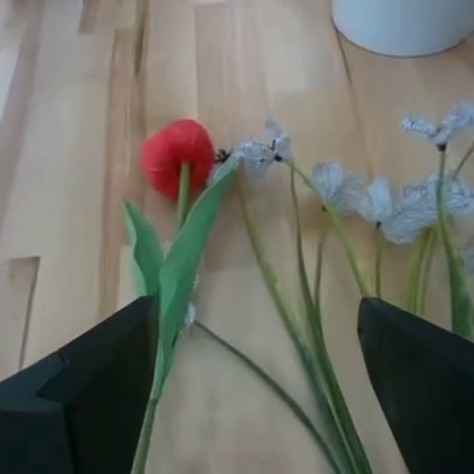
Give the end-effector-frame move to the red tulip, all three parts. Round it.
3 cm left; 2 cm up; 12 cm forward

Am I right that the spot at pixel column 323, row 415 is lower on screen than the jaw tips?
yes

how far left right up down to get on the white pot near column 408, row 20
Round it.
10 cm right; 9 cm up

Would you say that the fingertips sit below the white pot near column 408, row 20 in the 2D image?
yes

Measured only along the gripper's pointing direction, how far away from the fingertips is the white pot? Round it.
17 cm

